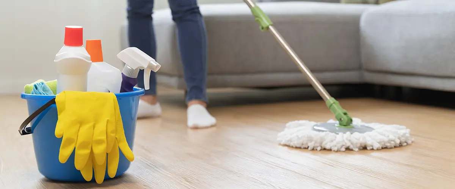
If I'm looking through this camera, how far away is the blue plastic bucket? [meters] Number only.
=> 1.74
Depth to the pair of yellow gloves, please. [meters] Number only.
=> 1.69
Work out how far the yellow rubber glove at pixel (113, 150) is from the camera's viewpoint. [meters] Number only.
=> 1.74
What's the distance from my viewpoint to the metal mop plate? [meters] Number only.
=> 2.20
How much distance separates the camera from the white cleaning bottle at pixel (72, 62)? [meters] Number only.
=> 1.69
